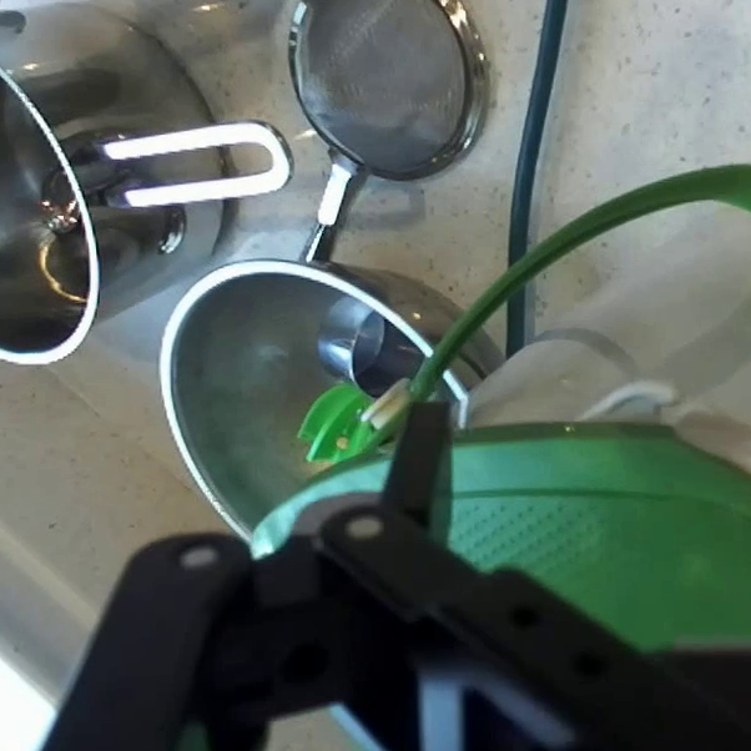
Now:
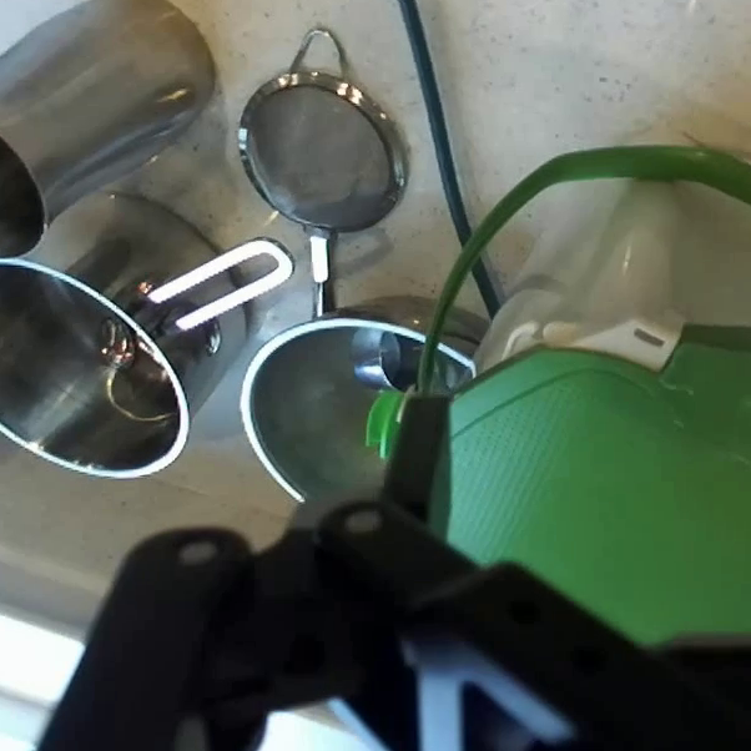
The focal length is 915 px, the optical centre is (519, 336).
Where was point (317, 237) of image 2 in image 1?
[341, 168]
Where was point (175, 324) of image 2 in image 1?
[123, 196]
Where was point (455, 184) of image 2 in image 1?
[533, 168]
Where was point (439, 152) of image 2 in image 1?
[530, 121]
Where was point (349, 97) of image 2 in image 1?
[449, 13]
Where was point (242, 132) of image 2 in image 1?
[303, 6]
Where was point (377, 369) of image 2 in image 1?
[345, 354]
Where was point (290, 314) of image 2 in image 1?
[273, 249]
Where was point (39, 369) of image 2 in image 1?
out of view
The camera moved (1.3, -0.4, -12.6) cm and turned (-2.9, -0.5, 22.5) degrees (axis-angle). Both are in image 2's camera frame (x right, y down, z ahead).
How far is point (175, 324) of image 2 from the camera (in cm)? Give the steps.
Match in image 1: (123, 196)
Lens distortion: small
With the camera's turn undone = (123, 196) rotated by (2.9, 0.5, -22.5) degrees = (98, 312)
Disparity in x = 98 - 175 = -77 px
Pixels from centre = 98 - 519 = -421 px
Depth = (focal length * move right - pixels from centre * move ahead) / disparity = (915 * 1.3 - (-421) * (-12.6)) / (-77) = (1189.5 - 5304.6) / (-77) = -4115.1 / (-77) = 53.4 cm
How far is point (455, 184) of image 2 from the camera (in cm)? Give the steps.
Match in image 1: (533, 168)
Lens distortion: small
With the camera's turn undone = (533, 168) rotated by (2.9, 0.5, -22.5) degrees = (466, 127)
Disparity in y = 127 - 184 = -57 px
Pixels from centre = 127 - 336 = -209 px
Depth = (focal length * move down - pixels from centre * move ahead) / disparity = (915 * (-0.4) - (-209) * (-12.6)) / (-57) = (-366 - 2633.4) / (-57) = -2999.4 / (-57) = 52.6 cm
